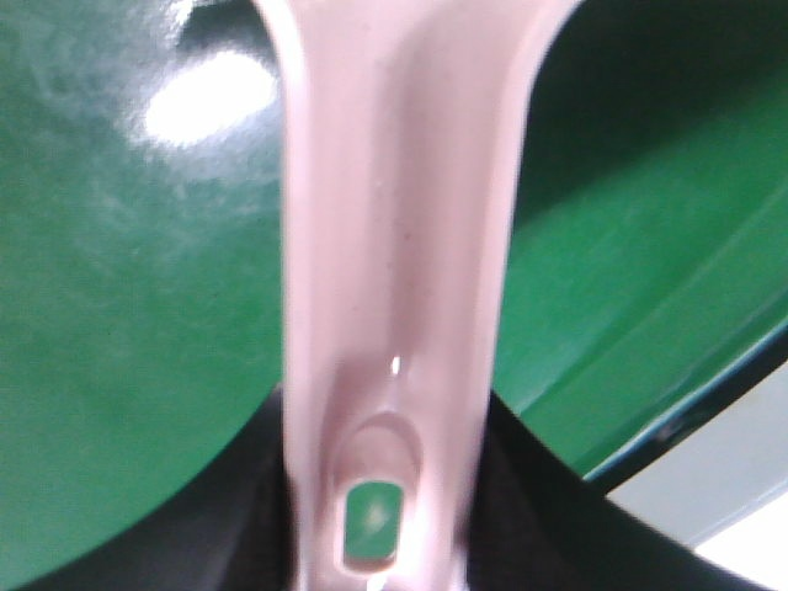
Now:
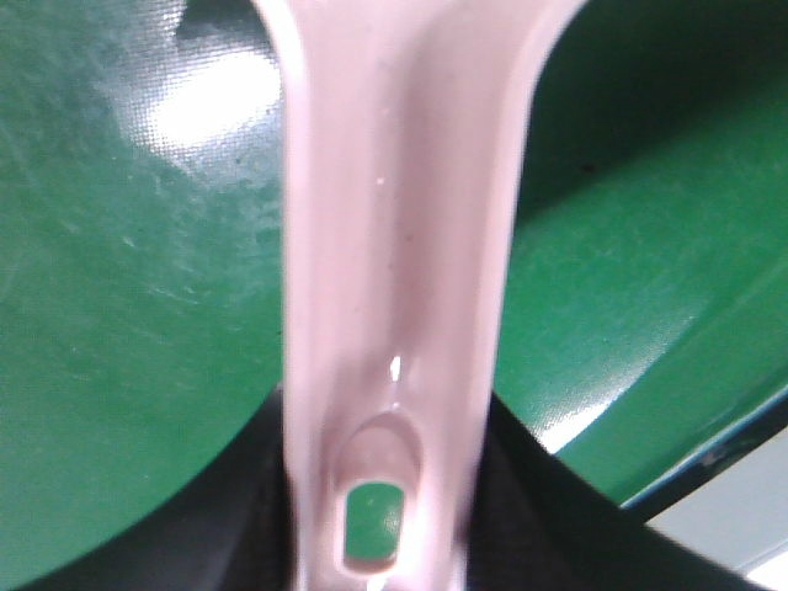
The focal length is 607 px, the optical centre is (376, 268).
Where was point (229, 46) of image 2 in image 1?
out of view
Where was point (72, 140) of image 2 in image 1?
out of view
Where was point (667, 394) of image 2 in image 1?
[622, 366]
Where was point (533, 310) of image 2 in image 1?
hidden
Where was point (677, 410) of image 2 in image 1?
[633, 383]
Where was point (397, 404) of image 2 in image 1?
moved
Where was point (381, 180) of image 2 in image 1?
moved
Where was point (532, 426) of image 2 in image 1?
hidden
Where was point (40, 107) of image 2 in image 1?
out of view
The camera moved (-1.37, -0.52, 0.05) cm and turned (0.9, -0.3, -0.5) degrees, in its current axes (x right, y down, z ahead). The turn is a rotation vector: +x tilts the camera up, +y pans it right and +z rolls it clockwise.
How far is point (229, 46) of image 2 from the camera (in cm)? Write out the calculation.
In image 1: out of view, so can't triangulate
Depth ~ 13.9 cm
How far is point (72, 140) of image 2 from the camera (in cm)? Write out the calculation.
In image 1: out of view, so can't triangulate
Depth ~ 15.5 cm
